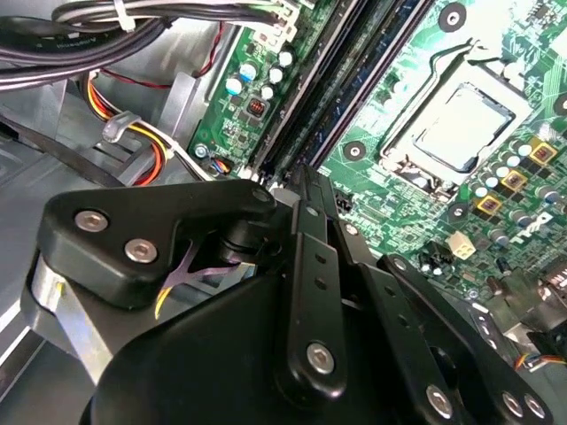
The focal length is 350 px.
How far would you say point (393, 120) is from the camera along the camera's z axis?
0.597 feet

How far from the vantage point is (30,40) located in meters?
0.11

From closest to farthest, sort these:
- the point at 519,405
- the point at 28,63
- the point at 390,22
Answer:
the point at 519,405
the point at 28,63
the point at 390,22

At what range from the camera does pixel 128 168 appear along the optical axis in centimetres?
15.9

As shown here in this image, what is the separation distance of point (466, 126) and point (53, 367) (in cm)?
24.1

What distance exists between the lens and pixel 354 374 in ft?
0.24

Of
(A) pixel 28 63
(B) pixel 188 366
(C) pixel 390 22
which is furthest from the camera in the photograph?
(C) pixel 390 22

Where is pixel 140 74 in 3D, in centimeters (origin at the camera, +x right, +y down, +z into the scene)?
(-7.8, -7.4, 19.1)

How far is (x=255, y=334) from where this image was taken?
0.235 ft

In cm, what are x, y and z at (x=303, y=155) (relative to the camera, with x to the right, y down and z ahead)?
(1.1, -2.9, 18.9)

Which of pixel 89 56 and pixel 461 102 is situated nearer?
pixel 89 56

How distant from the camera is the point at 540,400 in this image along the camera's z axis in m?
0.09

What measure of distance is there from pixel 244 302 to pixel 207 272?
0.111 ft

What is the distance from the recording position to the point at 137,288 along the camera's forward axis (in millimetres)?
70

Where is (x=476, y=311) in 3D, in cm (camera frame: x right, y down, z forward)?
(14.0, 7.3, 25.1)

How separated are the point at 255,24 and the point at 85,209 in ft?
0.31

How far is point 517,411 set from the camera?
78 millimetres

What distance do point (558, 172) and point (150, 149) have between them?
0.22 m

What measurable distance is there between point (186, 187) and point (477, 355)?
3.65 inches

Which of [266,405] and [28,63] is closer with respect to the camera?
[266,405]

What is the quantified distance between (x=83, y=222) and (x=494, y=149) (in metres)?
0.19

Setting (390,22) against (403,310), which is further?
(390,22)

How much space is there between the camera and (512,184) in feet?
0.62
